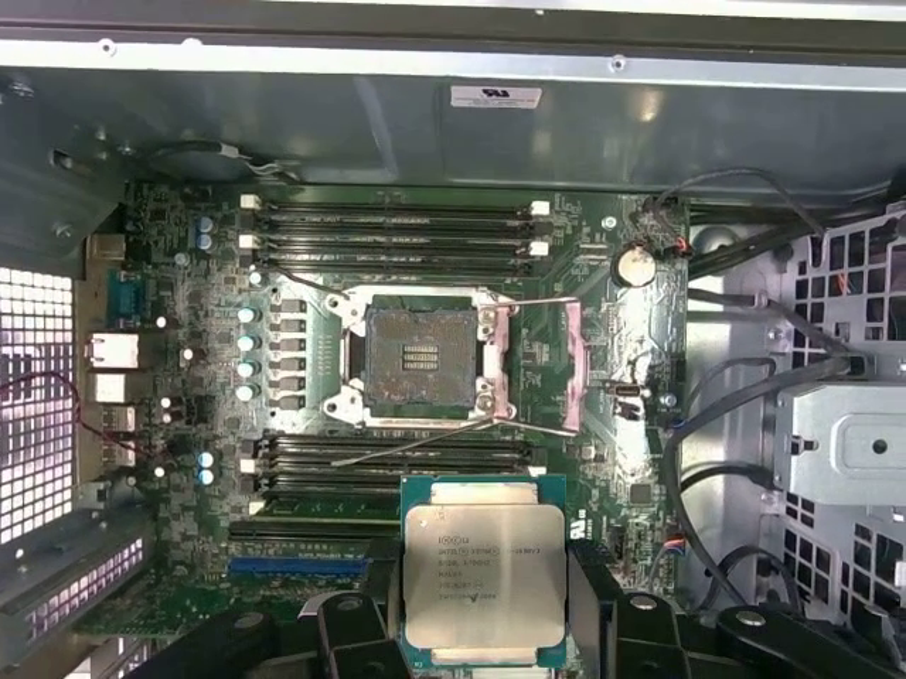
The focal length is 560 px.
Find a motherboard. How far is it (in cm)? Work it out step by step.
Position in the image: (334, 343)
Edges: (96, 410), (677, 417)
Span in the image = sqrt((677 - 96)**2 + (417 - 410)**2) = 581 px
Actual span ~ 30.5 cm
Distance from the camera = focal length * actual span / span in the image = 560 * 30.5 / 581 = 29.4 cm
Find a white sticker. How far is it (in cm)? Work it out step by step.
Position in the image: (463, 95)
Edges: (450, 96), (539, 99)
Span in the image = sqrt((539 - 450)**2 + (99 - 96)**2) = 89 px
Actual span ~ 3.0 cm
Distance from the camera = focal length * actual span / span in the image = 560 * 3.0 / 89 = 18.9 cm
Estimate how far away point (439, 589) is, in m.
0.144
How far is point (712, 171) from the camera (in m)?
0.261
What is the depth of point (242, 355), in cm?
30.2
